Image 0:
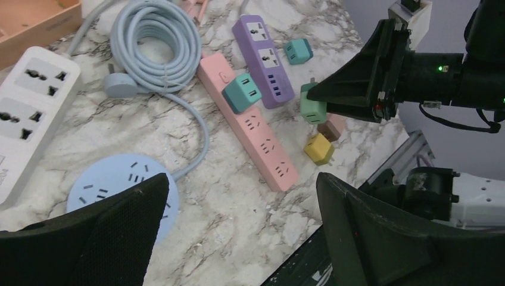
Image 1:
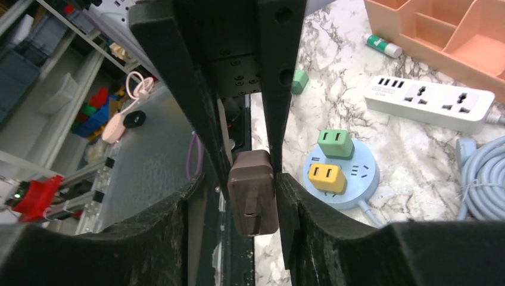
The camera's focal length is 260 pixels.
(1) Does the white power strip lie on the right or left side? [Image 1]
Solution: Right.
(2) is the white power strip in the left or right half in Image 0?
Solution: Left.
